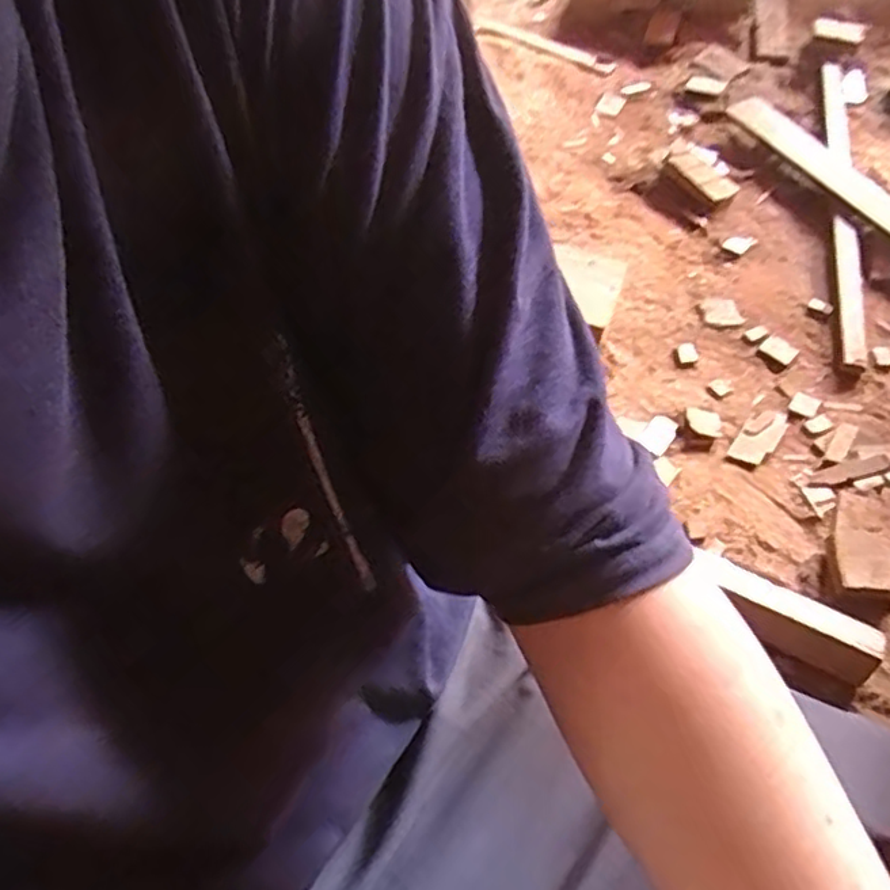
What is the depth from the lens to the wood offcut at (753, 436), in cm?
84.7
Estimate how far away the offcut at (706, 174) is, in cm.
106.0
